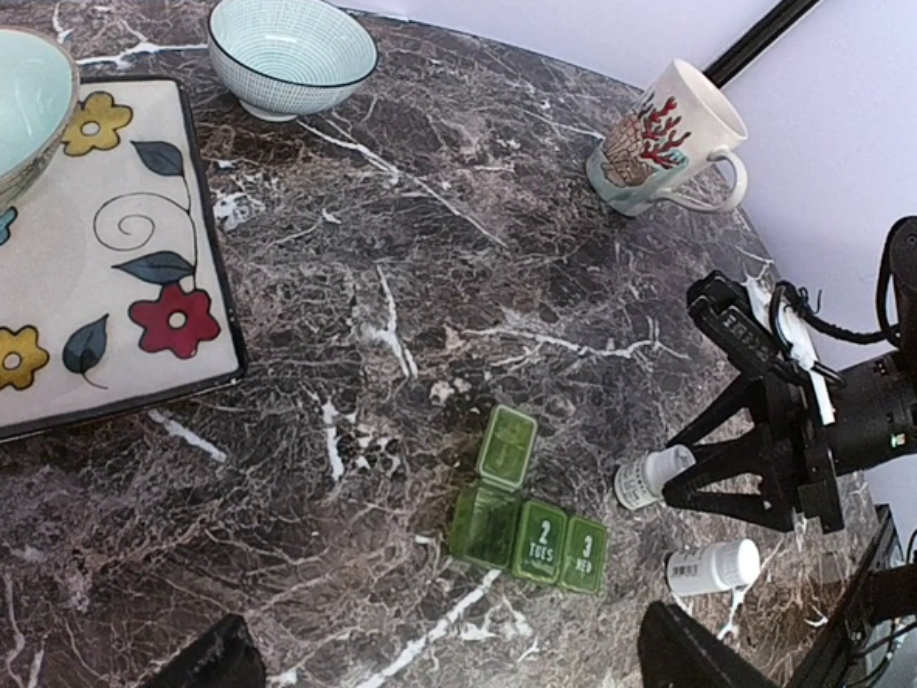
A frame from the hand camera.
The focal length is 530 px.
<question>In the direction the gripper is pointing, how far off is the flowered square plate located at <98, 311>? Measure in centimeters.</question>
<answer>Approximately 14 cm.</answer>
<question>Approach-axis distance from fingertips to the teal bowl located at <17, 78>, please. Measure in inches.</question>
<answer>6 in more.</answer>
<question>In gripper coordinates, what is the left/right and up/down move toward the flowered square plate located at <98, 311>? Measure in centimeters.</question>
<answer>To center the flowered square plate located at <98, 311> on the tool axis, the gripper moves 16 cm to the left and 2 cm up.</answer>
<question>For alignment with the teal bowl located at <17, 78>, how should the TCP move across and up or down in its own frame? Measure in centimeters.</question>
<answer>In the gripper's own frame, pointing the fingers straight at the teal bowl located at <17, 78> calls for a shift of 21 cm to the left and 14 cm up.</answer>
